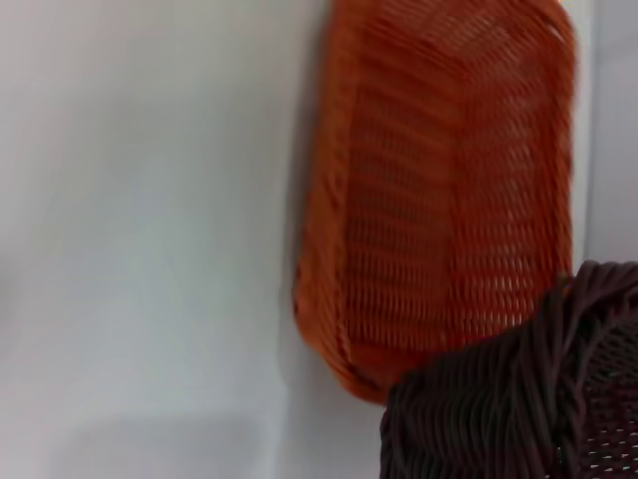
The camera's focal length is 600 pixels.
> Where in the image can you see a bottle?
I can't spot any bottle.
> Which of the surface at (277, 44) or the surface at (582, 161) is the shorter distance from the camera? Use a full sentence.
Of the surface at (277, 44) and the surface at (582, 161), the one in front from the camera's view is the surface at (277, 44).
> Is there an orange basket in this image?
yes
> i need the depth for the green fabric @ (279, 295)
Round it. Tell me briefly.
I can't spot any green fabric.
